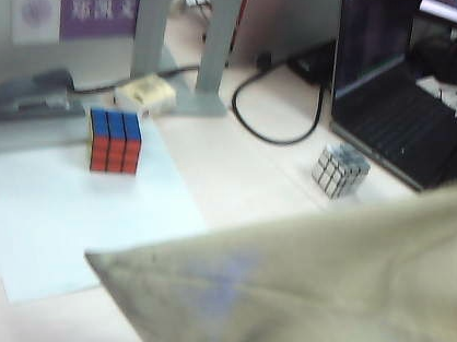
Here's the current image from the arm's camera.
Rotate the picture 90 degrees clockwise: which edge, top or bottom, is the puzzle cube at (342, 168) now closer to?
bottom
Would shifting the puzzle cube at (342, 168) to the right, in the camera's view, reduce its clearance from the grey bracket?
no
